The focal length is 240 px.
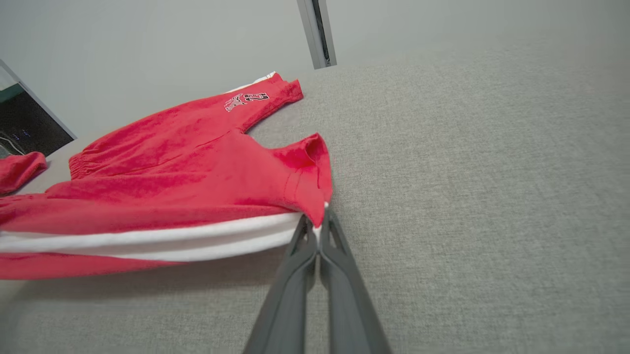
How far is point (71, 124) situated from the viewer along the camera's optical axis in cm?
86.7

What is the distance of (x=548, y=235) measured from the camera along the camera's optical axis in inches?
4.91

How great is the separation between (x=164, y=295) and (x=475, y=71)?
1.164 feet

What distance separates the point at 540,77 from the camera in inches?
8.76

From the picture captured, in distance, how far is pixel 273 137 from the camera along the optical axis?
24.8cm

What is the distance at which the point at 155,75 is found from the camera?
72.5cm

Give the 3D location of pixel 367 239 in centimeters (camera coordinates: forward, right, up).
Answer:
(14.9, 3.3, -2.6)

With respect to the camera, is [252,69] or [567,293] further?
[252,69]

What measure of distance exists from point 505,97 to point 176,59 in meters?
0.805

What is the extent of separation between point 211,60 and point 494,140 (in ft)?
2.460

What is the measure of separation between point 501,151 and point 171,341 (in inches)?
9.74

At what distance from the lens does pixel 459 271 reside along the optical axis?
125 mm

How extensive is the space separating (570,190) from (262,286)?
0.193 metres

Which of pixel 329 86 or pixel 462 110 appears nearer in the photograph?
pixel 462 110

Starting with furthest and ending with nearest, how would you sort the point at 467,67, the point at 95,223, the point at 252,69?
the point at 252,69 → the point at 467,67 → the point at 95,223

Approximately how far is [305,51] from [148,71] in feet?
1.582

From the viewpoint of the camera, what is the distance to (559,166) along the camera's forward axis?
0.150 m

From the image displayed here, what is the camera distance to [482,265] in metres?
0.124

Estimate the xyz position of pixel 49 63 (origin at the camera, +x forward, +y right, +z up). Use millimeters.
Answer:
(711, -831, 418)

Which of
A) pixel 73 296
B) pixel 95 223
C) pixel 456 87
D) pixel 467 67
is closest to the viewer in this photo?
pixel 95 223

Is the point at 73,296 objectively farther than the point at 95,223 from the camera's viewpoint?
Yes

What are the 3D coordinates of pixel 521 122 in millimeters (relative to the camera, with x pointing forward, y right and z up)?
(184, 162, 58)

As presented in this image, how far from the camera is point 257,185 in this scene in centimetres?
15.0
